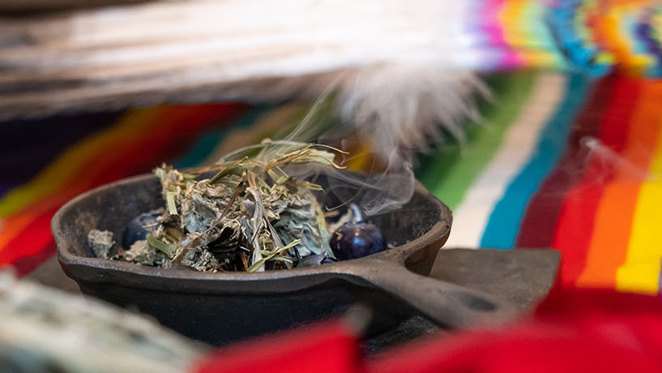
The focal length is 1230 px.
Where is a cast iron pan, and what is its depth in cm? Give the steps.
Pixel: (270, 288)
Edge pixels: (60, 257), (515, 307)
Size in pixels = sqrt((515 - 60)^2 + (307 - 257)^2) = 458 px
Real size: about 14.4 cm
Depth = focal length * real size / size in pixels = 1230 * 14.4 / 458 = 38.7 cm
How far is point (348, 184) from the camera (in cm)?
50.1
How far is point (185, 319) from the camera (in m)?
0.396
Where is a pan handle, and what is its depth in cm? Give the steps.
Pixel: (442, 298)
Edge pixels: (356, 273), (512, 320)
Size in pixels = sqrt((512 - 356)^2 + (320 - 273)^2) = 163 px
Real size: about 4.4 cm
Depth = focal length * real size / size in pixels = 1230 * 4.4 / 163 = 33.2 cm
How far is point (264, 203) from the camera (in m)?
0.438
